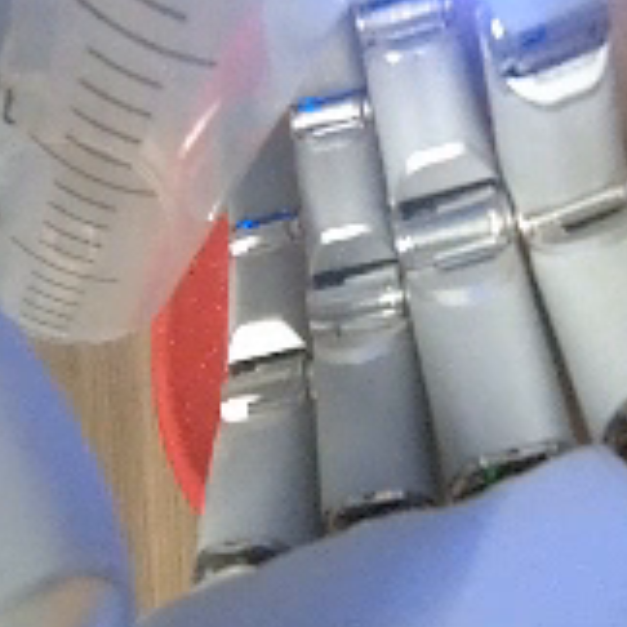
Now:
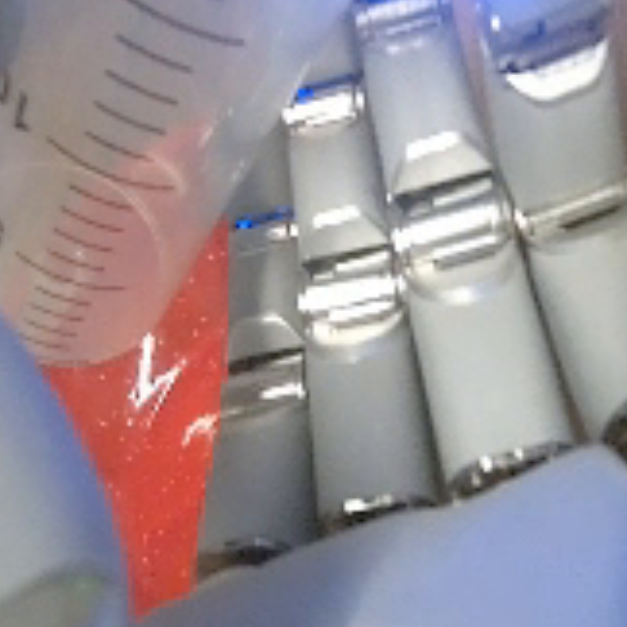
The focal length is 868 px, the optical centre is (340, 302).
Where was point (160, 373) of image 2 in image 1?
hidden
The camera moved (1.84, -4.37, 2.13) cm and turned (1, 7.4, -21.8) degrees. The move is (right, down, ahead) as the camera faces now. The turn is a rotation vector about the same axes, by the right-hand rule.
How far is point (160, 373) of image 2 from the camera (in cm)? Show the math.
Match in image 1: hidden, so can't triangulate
Estimated depth ≈ 30.2 cm
